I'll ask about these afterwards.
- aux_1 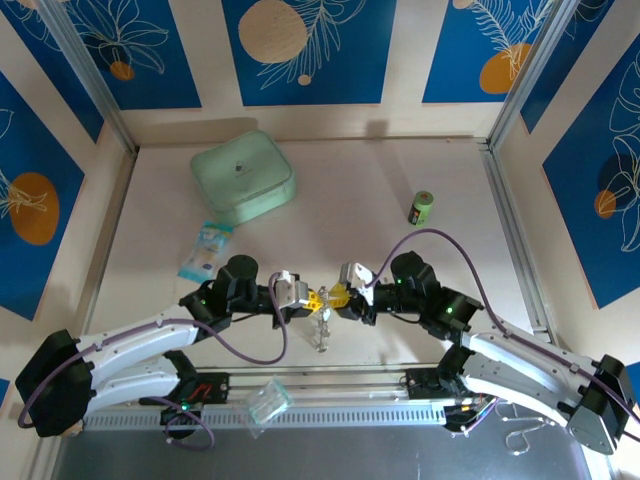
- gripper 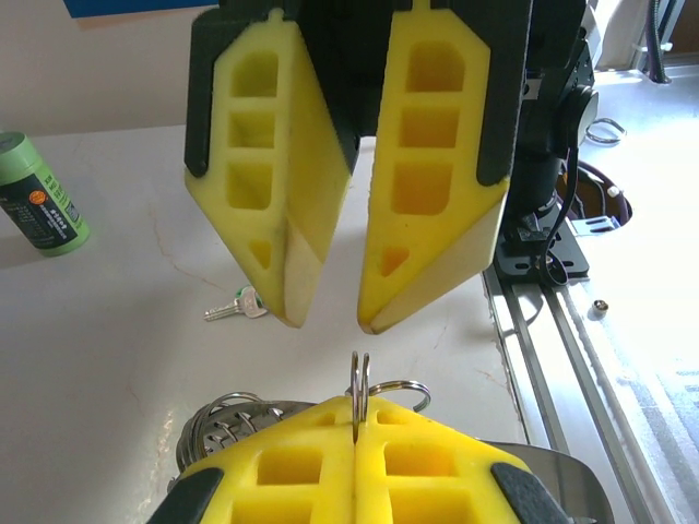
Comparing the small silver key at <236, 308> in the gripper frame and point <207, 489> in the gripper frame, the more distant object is the small silver key at <236, 308> in the gripper frame.
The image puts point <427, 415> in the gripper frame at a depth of 0.268 m.
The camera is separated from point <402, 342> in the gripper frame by 0.308 m.
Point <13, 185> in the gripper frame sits 0.359 m from the camera.
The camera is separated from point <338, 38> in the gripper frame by 0.115 m.
